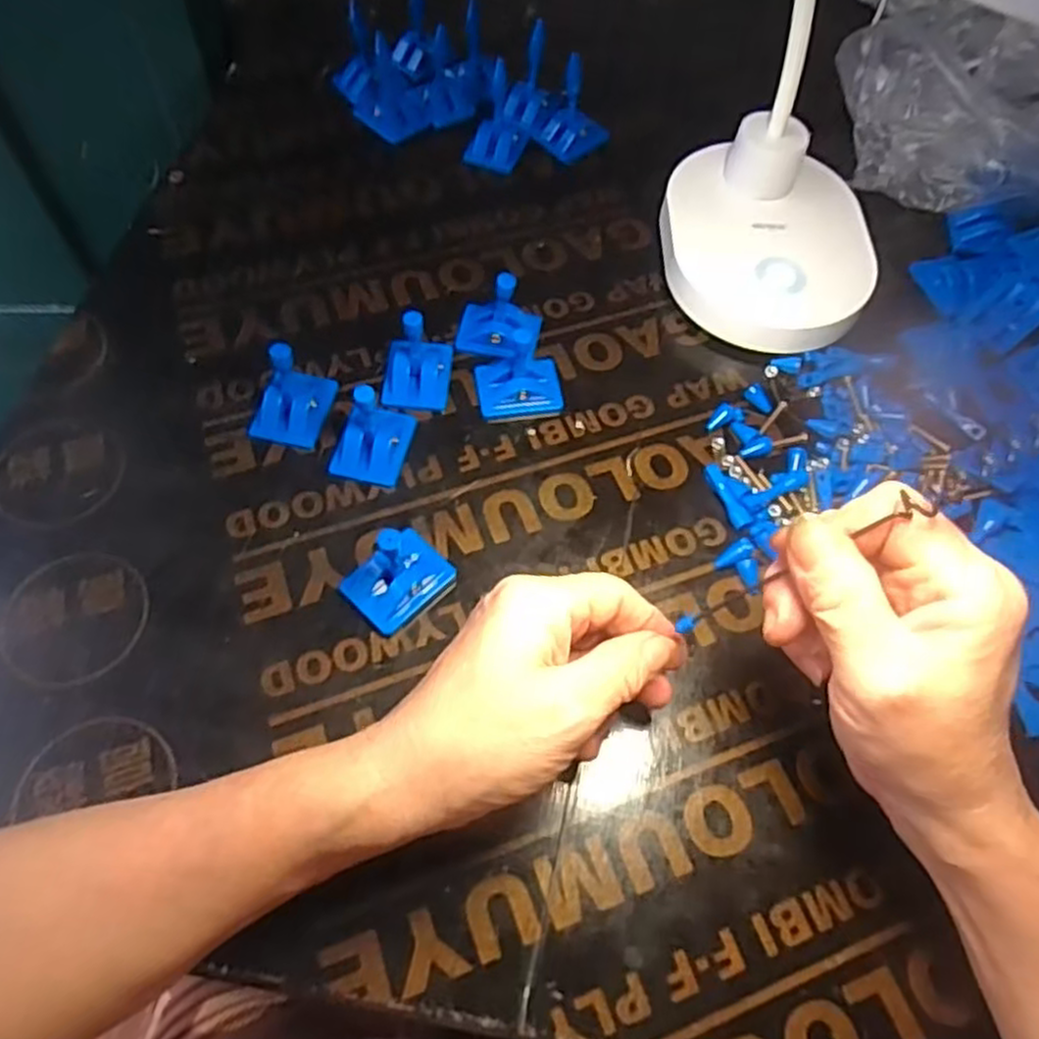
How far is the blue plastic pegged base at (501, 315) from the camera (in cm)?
41.0
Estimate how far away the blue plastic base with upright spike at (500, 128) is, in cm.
48.6
